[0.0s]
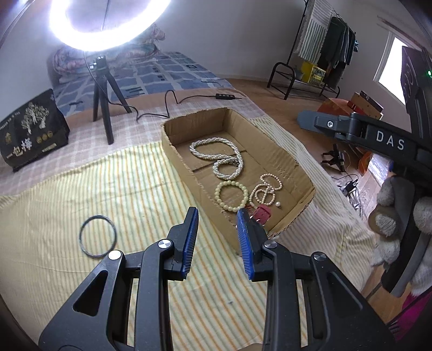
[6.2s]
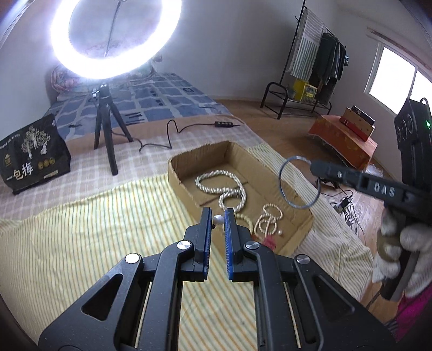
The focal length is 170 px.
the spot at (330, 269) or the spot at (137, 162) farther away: spot at (137, 162)
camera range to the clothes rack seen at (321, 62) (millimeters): 1496
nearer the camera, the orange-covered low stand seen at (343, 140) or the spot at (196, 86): orange-covered low stand seen at (343, 140)
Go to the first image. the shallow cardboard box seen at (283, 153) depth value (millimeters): 298
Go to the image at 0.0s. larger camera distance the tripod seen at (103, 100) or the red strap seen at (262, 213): tripod
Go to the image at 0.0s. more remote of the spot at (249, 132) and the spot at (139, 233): spot at (249, 132)
